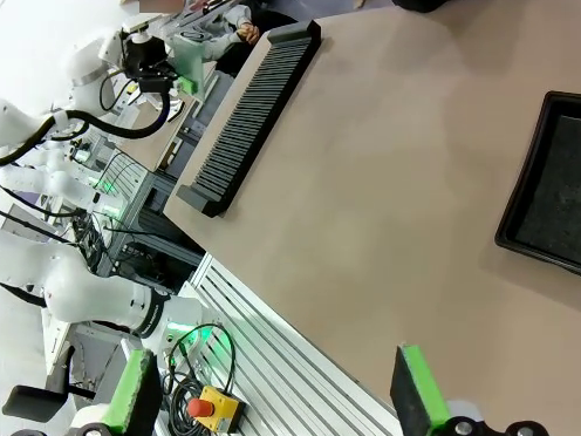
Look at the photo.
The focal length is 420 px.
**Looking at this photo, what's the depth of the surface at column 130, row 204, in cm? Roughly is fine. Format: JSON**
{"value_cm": 192}

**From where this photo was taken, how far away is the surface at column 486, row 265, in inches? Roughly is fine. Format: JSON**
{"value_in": 16}

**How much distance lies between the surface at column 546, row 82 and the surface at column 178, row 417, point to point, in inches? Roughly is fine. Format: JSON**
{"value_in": 39}

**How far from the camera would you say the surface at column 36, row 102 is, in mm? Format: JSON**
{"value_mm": 3949}

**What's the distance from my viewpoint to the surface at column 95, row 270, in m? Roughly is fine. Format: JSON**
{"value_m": 1.90}

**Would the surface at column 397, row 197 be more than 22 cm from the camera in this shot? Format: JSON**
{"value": true}

